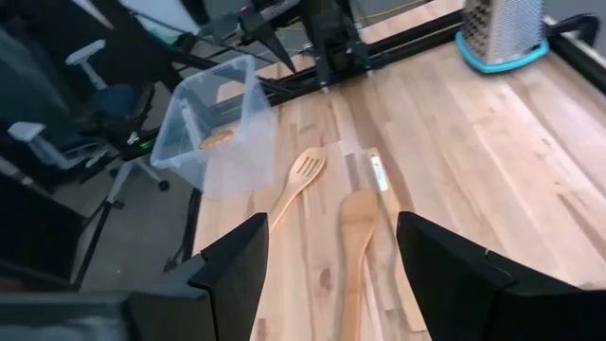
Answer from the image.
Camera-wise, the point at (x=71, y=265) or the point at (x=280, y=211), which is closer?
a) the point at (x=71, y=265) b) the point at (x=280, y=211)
b)
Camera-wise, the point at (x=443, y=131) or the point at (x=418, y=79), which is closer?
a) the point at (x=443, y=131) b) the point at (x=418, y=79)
a)
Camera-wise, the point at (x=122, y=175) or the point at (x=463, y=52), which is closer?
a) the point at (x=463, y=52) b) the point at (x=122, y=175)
a)
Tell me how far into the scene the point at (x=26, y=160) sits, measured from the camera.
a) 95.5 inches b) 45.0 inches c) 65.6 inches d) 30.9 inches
a)
